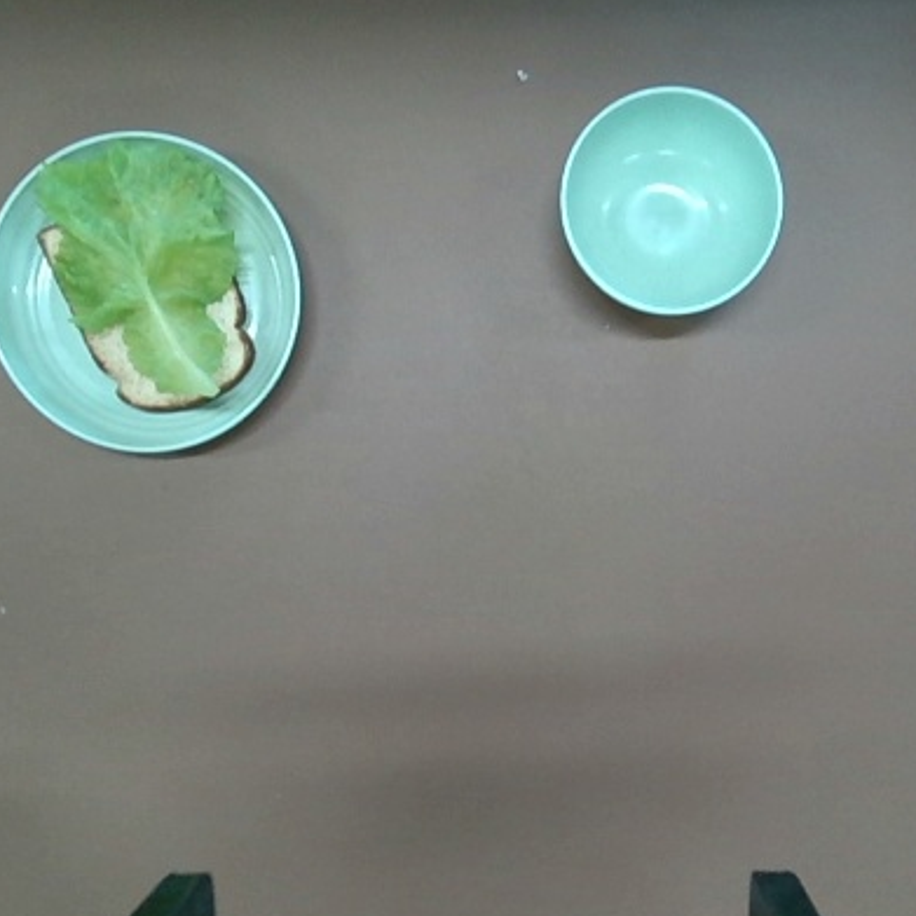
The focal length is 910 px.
For the pale green bowl near (671, 186), the width is 13.5 centimeters.
